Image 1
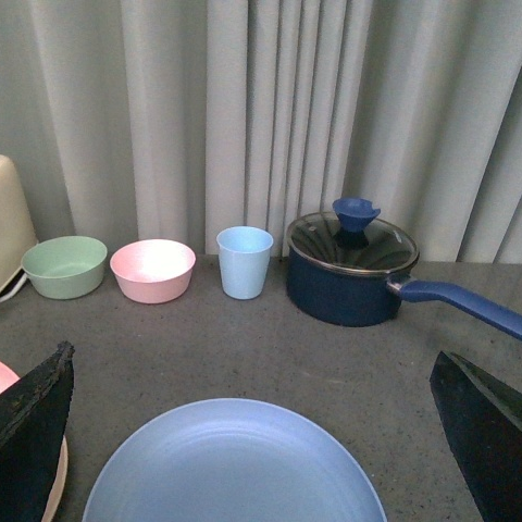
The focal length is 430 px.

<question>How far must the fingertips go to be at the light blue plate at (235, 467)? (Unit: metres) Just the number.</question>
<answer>0.312</answer>
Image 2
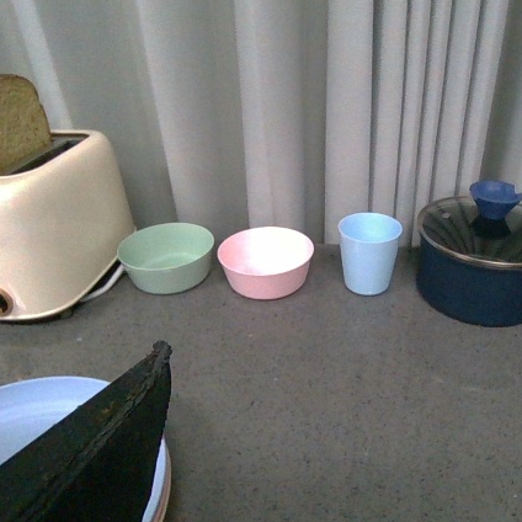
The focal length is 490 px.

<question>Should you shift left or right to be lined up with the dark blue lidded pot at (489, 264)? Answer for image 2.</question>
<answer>right</answer>
